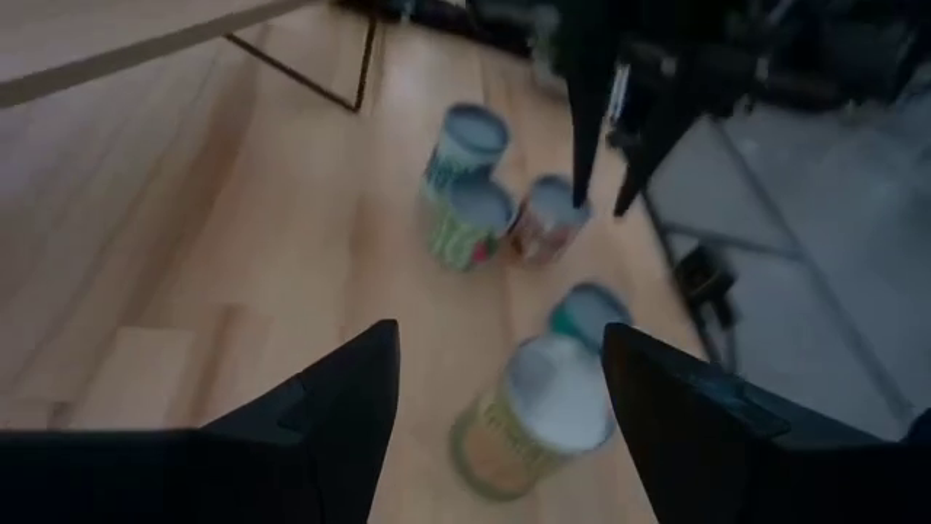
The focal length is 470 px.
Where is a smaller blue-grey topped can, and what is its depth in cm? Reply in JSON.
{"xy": [473, 139], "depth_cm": 40.9}
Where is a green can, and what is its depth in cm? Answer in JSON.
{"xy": [473, 208], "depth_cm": 39.0}
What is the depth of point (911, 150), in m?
3.72
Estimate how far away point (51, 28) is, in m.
0.22
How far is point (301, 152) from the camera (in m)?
0.44
